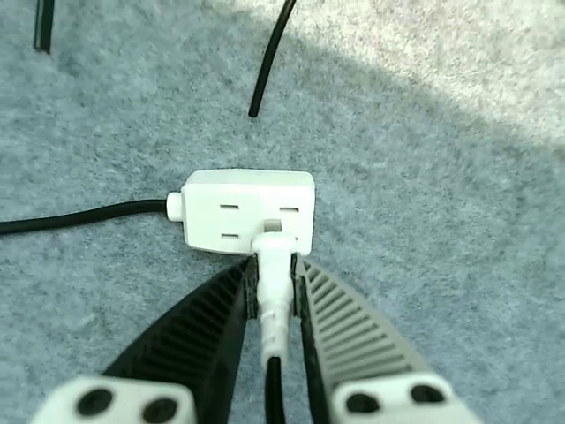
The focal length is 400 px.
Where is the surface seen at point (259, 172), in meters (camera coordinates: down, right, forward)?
(-0.016, -0.009, 0.154)

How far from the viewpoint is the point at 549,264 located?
0.194m

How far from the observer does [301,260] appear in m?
0.130

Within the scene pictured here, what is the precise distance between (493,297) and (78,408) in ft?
0.622

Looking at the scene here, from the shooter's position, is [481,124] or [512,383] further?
[512,383]

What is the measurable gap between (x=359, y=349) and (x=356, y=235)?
3.72 inches

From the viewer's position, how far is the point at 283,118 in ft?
0.529

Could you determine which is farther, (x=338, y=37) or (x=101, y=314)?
(x=101, y=314)

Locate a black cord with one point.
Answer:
(80, 215)

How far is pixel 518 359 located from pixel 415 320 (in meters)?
0.066

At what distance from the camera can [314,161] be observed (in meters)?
0.168

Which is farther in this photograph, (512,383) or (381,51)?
(512,383)

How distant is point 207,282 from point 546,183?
158mm

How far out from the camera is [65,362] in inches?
7.48

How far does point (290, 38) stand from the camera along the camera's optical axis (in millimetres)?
152

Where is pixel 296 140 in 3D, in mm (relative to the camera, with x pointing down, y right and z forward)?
(-30, 5, 165)

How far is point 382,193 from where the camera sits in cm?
17.5

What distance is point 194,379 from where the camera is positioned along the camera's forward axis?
0.082 metres

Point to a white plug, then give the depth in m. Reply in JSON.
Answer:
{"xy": [272, 296], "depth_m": 0.124}

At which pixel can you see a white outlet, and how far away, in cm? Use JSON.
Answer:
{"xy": [248, 211], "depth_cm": 14.5}
